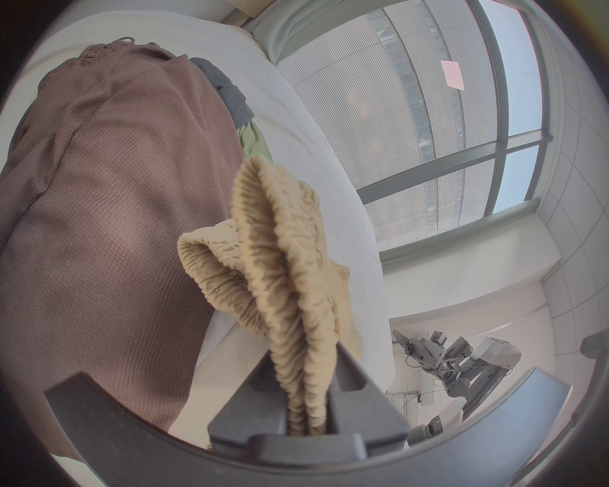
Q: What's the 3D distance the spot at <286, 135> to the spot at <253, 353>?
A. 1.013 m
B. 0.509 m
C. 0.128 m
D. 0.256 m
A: B.
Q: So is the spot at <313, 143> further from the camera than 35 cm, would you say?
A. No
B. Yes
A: B.
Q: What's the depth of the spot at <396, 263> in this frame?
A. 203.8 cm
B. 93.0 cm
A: A.
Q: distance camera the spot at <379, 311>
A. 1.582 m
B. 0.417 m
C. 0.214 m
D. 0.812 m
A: D.
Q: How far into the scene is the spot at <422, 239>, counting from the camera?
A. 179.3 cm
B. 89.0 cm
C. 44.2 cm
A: A.
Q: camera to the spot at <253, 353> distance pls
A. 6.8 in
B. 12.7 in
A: A.
